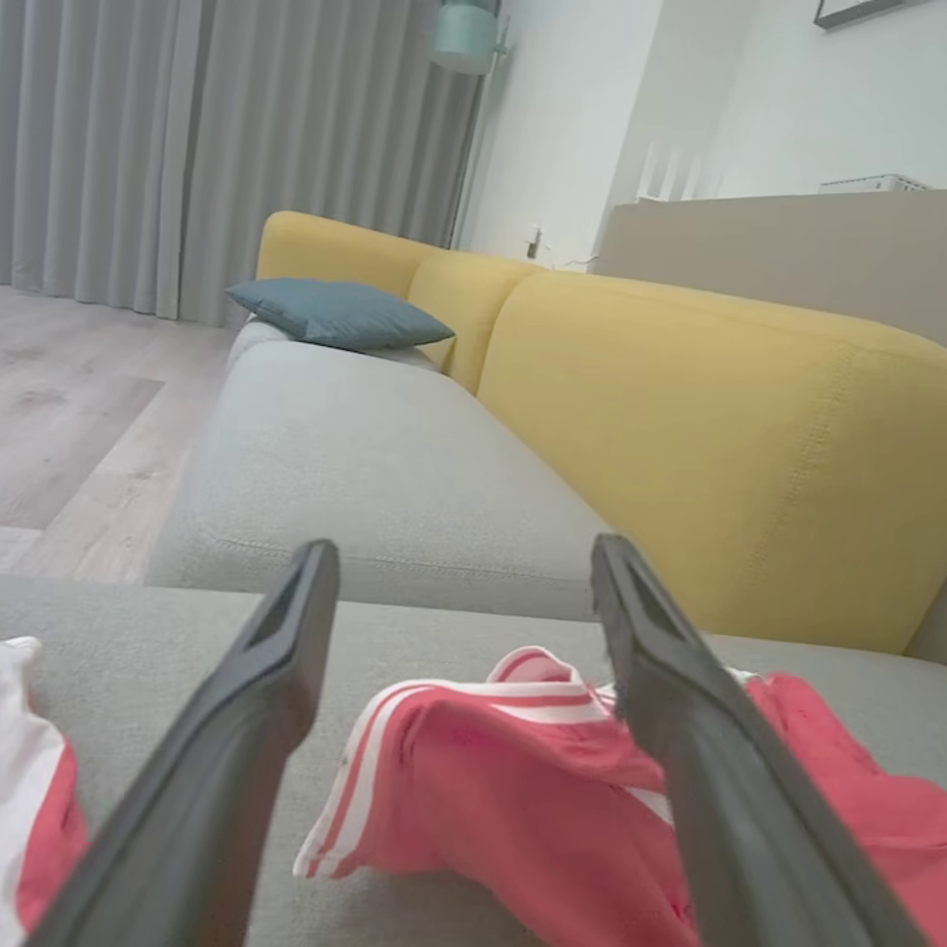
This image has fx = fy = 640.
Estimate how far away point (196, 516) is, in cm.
64.4
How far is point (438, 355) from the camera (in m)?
2.011
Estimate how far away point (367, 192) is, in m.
3.450
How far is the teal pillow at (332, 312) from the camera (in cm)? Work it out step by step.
True size ≈ 62.5 cm
Opposite edges: (231, 297), (452, 331)
Size in pixels = √((452 - 231)² + (331 - 297)²) = 224 px
Depth = focal length × true size / size in pixels = 640 × 62.5 / 224 = 178.6 cm
